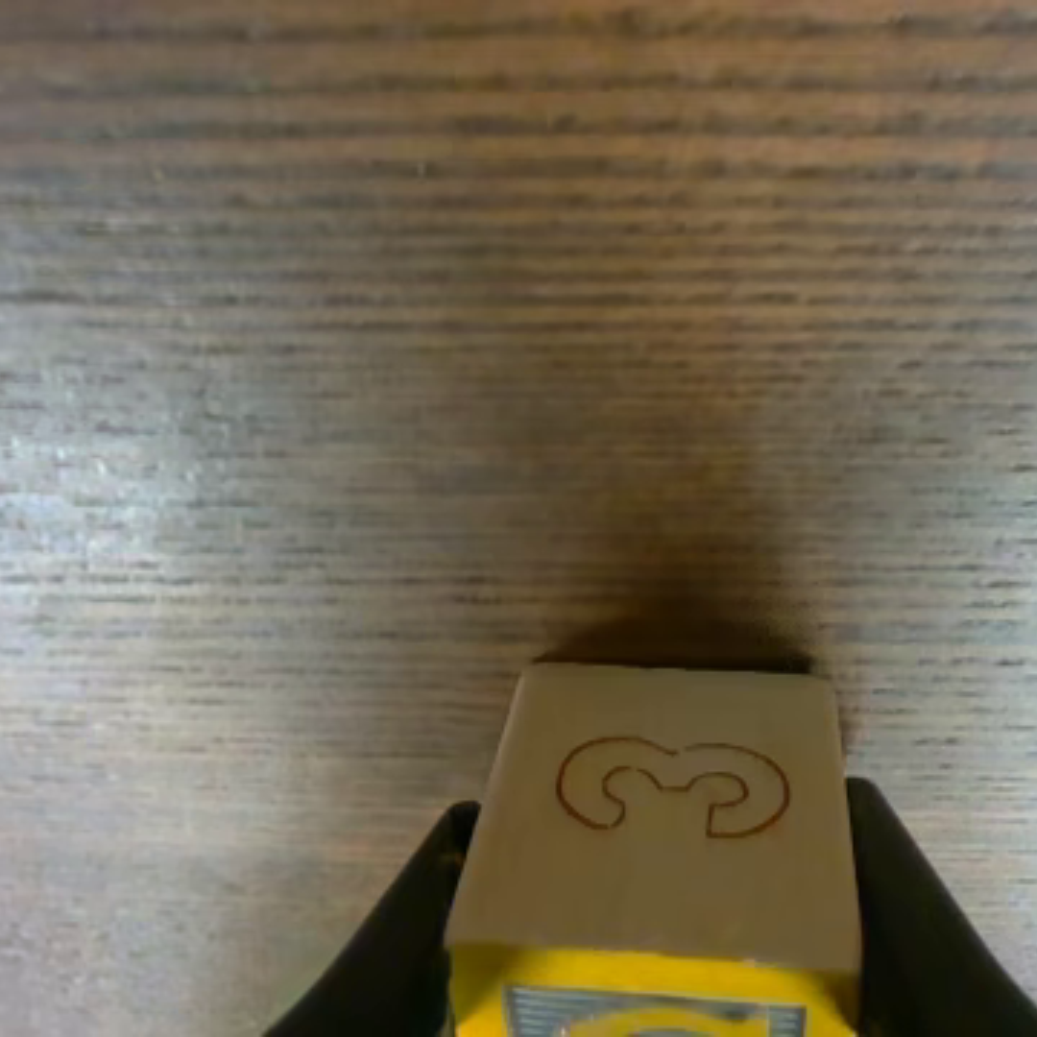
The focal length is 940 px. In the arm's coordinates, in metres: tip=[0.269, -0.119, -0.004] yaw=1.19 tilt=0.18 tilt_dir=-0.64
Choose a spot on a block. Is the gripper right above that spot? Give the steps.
Block: pixel (655, 903)
Spot straight below the gripper: (637, 788)
Gap right in the image ≈ 0.002 m
Gap up in the image ≈ 0.020 m, after correcting for the viewing angle (in raw pixels, the point is below the landing spot)
Image right, in the arm's axes = (cos(yaw), sin(yaw)) = (cos(1.19), sin(1.19)) = (0.372, 0.928)
Image up, in the arm's axes = (-sin(yaw), cos(yaw)) = (-0.928, 0.372)
Move = gap right × image right + gap up × image up = 0.002 × (0.372, 0.928) + 0.020 × (-0.928, 0.372) = (-0.018, 0.009) m
Goal = tip + move = (0.269, -0.119) + (-0.018, 0.009) = (0.251, -0.110) m
Distance to move = √((-0.018)² + 0.009²) = 0.02012 m
Lined up (within 0.02 m)? 0.02012 ≥ 0.02, so no
